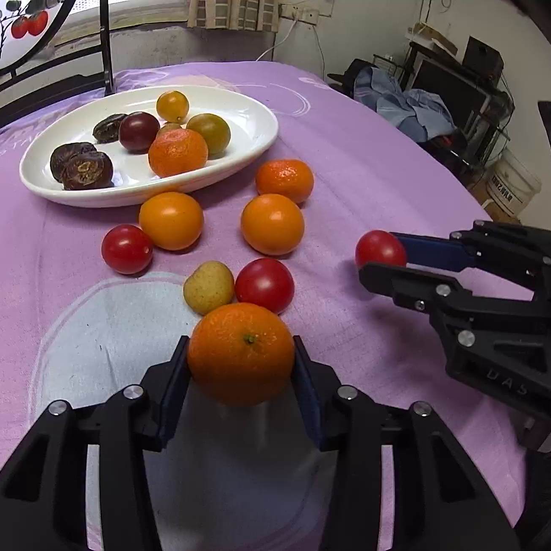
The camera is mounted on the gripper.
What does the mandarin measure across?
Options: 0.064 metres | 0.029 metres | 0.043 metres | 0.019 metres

0.043 metres

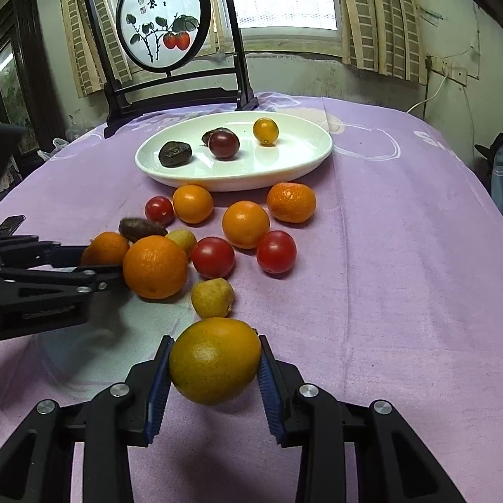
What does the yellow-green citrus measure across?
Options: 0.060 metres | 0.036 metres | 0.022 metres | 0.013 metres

0.036 metres

